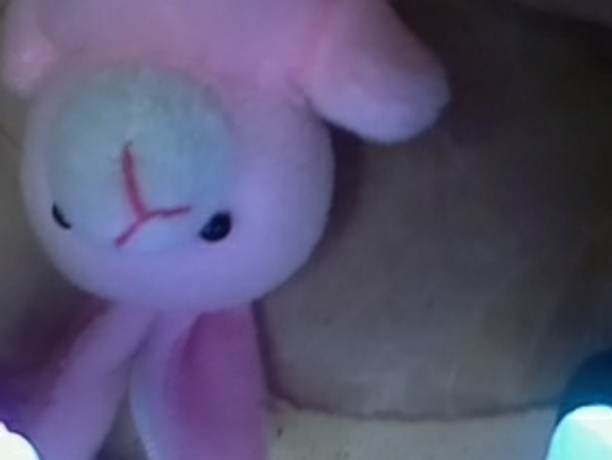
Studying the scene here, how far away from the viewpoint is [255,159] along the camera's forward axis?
75 mm

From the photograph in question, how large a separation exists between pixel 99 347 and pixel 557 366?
0.065m

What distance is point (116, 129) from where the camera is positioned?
0.068m

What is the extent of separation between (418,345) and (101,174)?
55 mm

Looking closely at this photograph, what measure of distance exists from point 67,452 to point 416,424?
0.052m

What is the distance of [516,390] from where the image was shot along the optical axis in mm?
107

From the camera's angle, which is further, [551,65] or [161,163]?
[551,65]

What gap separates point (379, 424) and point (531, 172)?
0.045 meters

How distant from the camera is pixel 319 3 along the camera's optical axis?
7.0 cm

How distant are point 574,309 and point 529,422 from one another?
20 mm

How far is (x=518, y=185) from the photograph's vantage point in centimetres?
10.3

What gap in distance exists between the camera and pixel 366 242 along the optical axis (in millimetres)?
103

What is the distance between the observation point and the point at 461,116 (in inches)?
4.02

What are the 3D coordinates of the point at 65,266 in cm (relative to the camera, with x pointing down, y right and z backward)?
(0.5, -2.9, -8.4)

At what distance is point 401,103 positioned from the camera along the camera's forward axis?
7.1 cm

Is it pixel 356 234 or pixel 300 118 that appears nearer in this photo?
pixel 300 118

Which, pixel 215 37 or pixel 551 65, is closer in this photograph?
pixel 215 37

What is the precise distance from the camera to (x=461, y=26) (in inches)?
3.89

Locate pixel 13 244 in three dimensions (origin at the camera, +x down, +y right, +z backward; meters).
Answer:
(0.002, -0.043, -0.103)

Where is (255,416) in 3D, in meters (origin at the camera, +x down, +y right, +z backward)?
(0.025, -0.007, -0.098)

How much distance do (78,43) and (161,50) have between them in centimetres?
1.1
